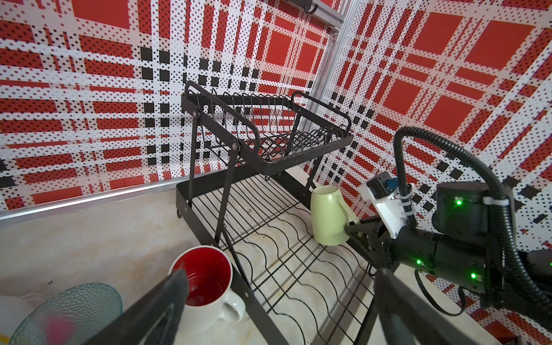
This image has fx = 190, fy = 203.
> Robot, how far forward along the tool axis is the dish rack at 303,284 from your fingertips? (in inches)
7
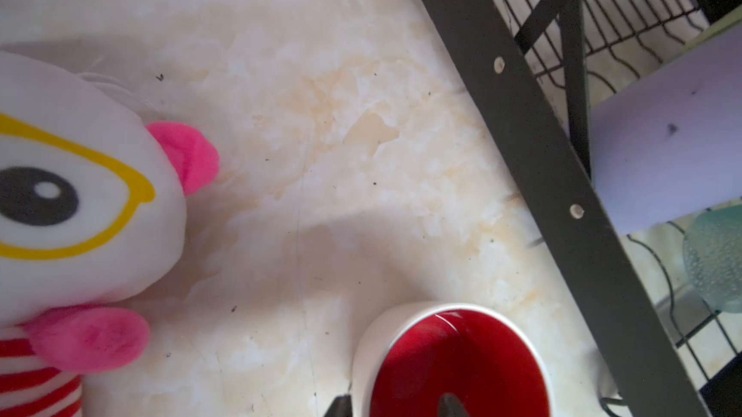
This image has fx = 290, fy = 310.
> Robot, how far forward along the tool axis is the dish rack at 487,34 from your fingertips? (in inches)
6
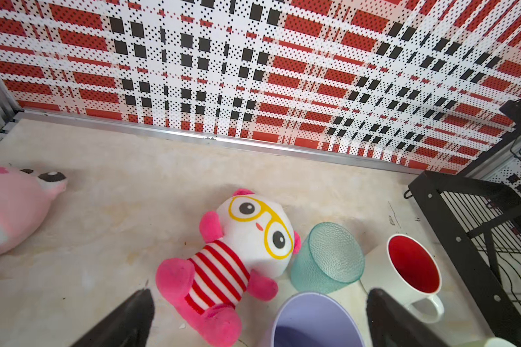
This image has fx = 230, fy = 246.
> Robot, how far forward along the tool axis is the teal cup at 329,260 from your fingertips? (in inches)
5
